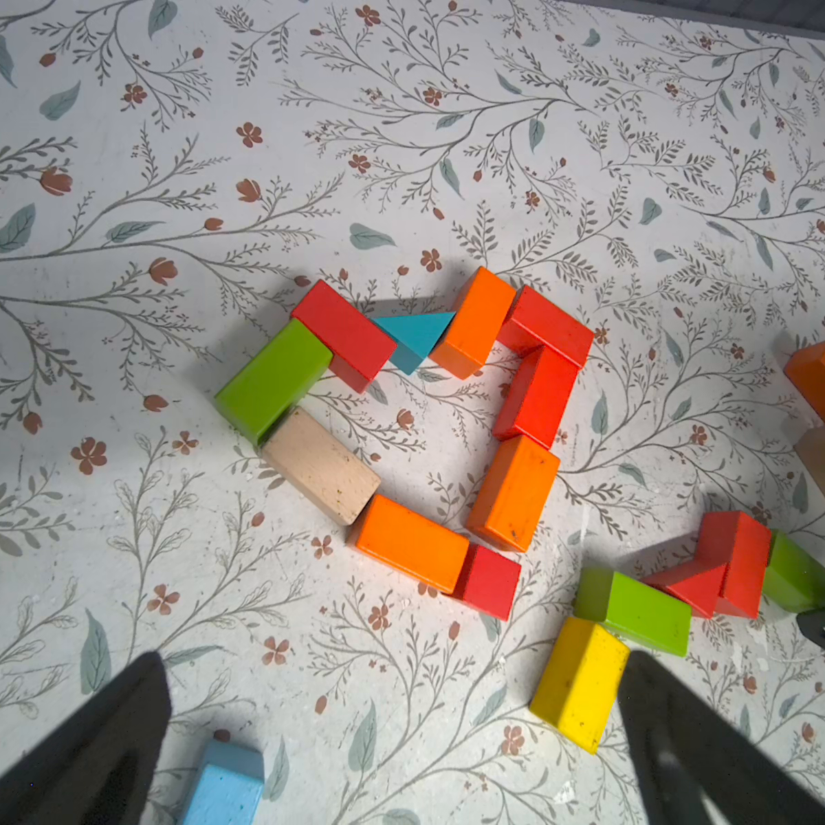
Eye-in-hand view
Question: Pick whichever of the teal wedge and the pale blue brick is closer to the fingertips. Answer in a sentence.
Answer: Between the teal wedge and the pale blue brick, the end effector is closest to the pale blue brick.

